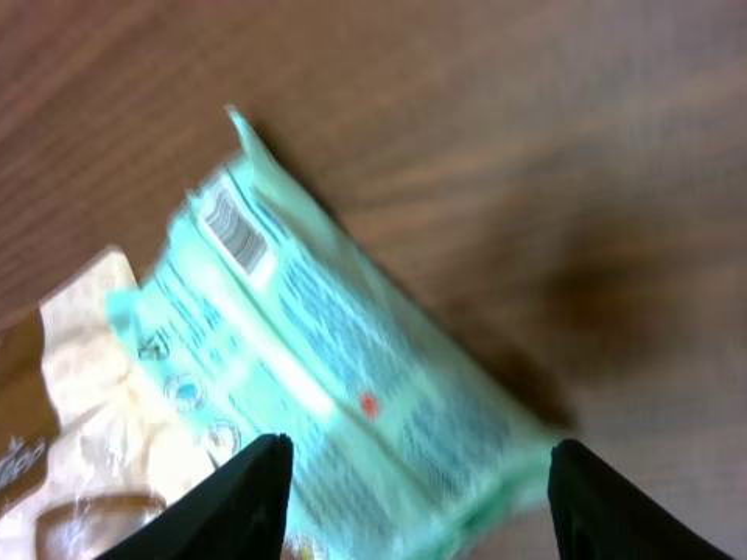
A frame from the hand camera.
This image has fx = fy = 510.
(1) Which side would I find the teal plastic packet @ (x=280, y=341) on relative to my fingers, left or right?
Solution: Left.
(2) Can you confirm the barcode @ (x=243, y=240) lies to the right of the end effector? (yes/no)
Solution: No.
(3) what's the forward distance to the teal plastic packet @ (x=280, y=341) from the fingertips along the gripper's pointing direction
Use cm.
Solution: 4.1 cm.
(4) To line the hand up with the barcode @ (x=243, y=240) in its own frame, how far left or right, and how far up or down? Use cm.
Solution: 4.8 cm to the left, 2.5 cm up.
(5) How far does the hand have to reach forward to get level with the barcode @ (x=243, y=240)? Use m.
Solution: 0.053 m.
